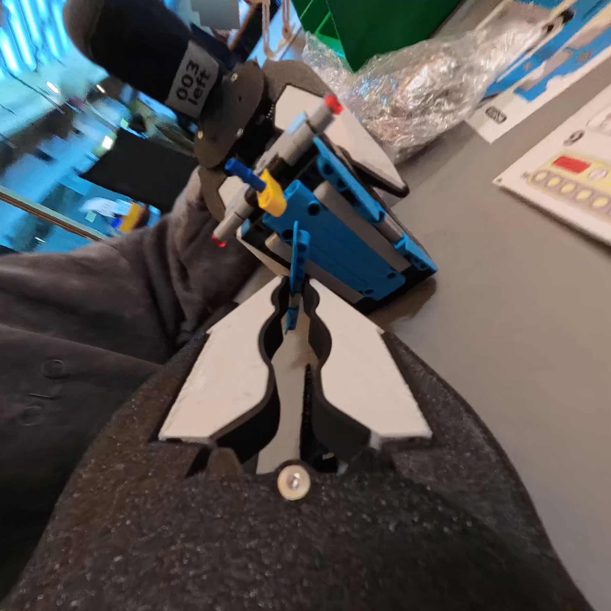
| the surface at (315, 178) camera range | 115 mm |
| the surface at (394, 257) camera depth | 143 mm |
| the surface at (35, 60) depth (from camera) | 4304 mm |
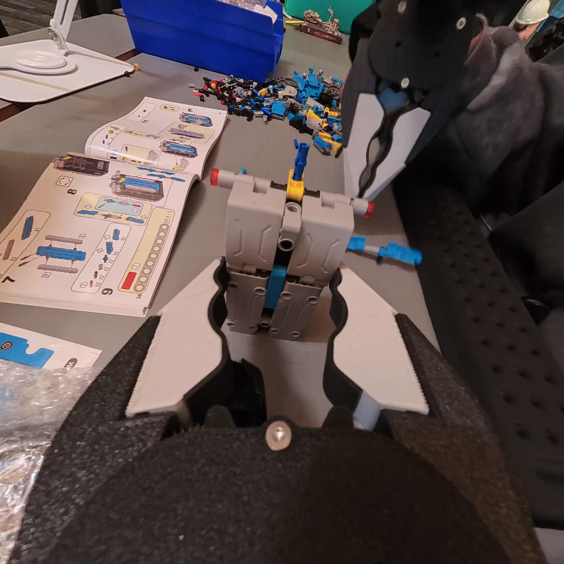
| the surface at (299, 348) camera range | 187 mm |
| the surface at (552, 145) camera depth | 292 mm |
| the surface at (430, 275) depth (from camera) | 248 mm |
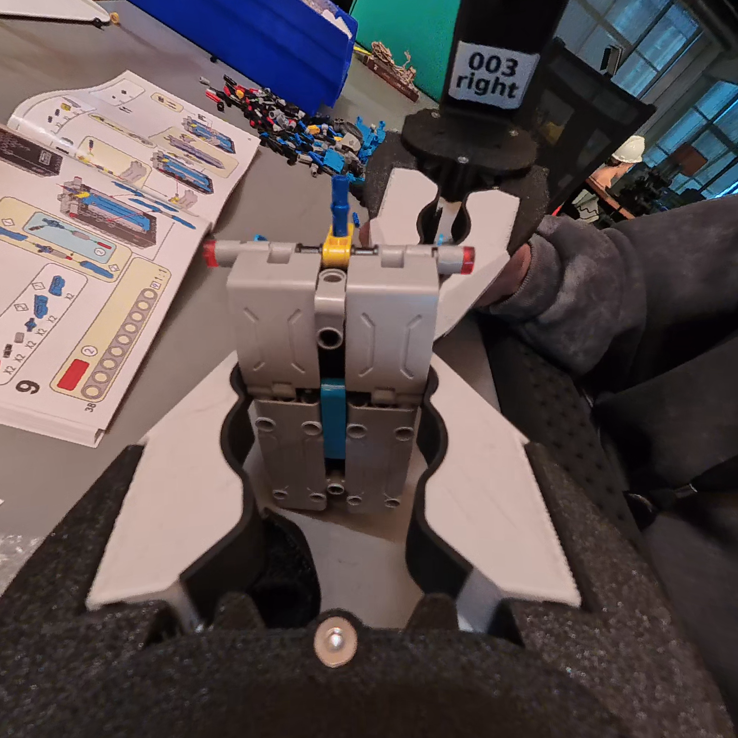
| the surface at (284, 187) camera range | 387 mm |
| the surface at (562, 179) camera depth | 1387 mm |
| the surface at (178, 219) depth (from camera) | 232 mm |
